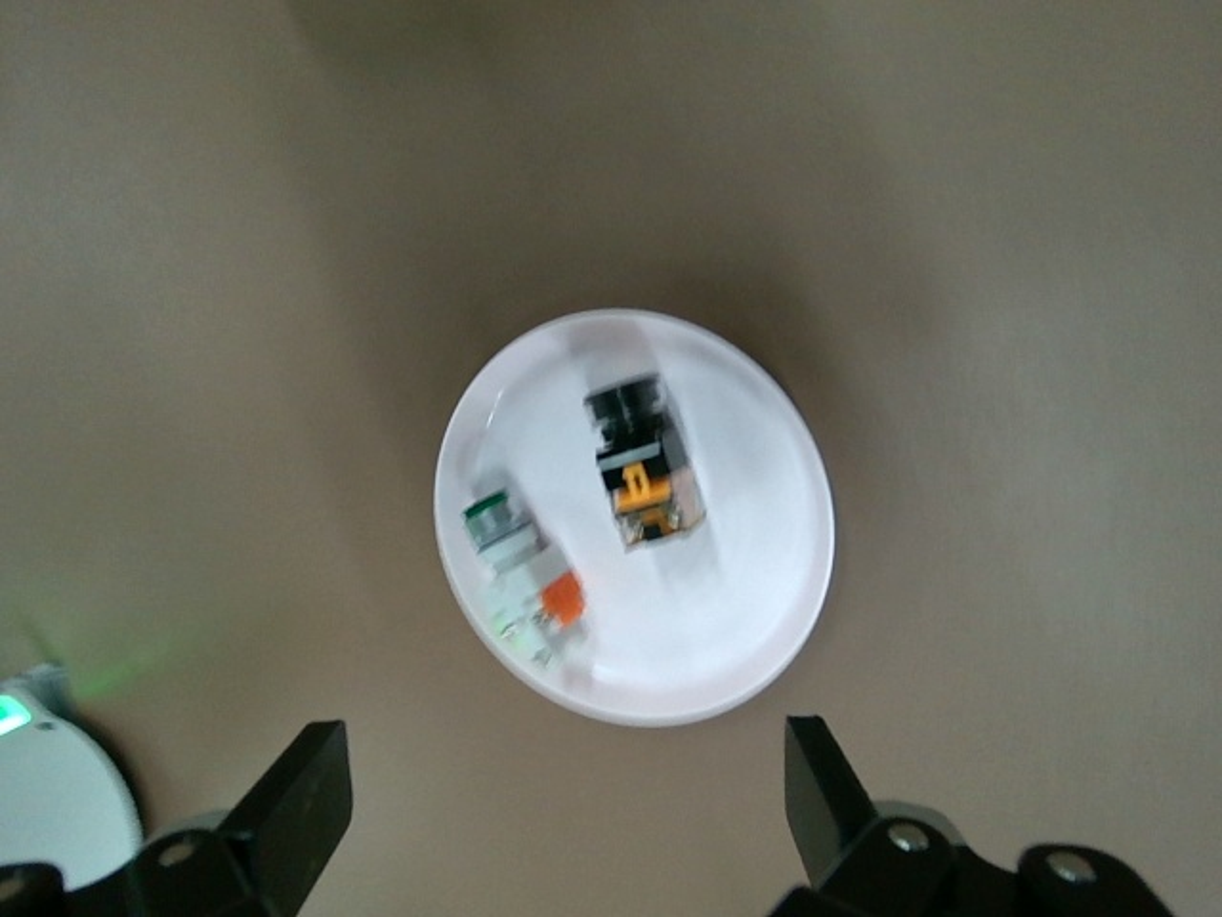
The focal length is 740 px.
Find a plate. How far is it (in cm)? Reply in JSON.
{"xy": [697, 616], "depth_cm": 33.1}
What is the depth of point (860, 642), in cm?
31.3
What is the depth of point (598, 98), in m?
0.312
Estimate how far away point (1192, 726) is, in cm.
27.6
